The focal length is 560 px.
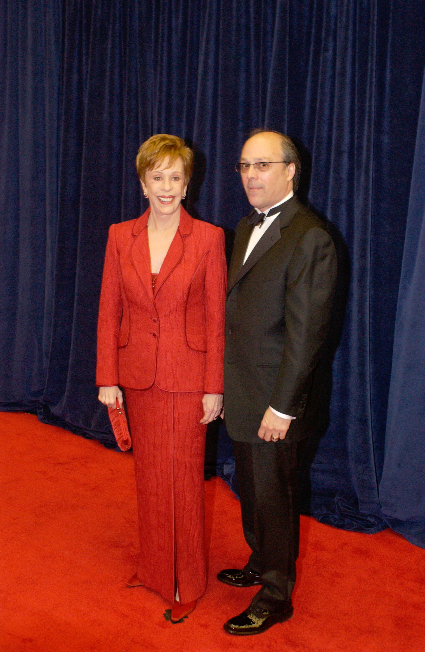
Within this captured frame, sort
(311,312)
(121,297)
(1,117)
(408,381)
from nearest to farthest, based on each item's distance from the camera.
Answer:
(311,312), (121,297), (408,381), (1,117)

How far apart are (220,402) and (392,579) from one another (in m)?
1.12

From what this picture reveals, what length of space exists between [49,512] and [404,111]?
2.57 meters

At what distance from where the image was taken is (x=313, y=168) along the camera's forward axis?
287 cm

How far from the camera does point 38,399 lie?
4.29 metres

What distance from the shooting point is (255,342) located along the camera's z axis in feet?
5.95

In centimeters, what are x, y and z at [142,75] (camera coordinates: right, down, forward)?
(-44, -157, 350)

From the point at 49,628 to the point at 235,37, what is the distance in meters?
2.96

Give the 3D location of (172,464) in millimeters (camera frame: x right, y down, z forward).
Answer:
(-143, 493, 1985)

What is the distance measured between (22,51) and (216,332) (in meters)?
3.36

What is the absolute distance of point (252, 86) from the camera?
121 inches

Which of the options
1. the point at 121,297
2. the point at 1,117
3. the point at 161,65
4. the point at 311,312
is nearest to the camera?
the point at 311,312

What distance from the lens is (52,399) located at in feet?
13.5

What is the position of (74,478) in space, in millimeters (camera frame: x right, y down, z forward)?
(-775, 853, 3139)

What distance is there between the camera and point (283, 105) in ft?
9.56

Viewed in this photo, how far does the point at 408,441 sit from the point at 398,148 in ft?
4.59

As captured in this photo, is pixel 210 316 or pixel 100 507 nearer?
pixel 210 316

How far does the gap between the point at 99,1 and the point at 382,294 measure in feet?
8.76

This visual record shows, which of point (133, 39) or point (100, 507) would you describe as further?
point (133, 39)

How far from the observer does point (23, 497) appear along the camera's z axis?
2.87 m

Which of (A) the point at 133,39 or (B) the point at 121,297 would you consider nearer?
(B) the point at 121,297

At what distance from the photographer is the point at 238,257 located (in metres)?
1.99

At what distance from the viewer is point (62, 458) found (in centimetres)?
341
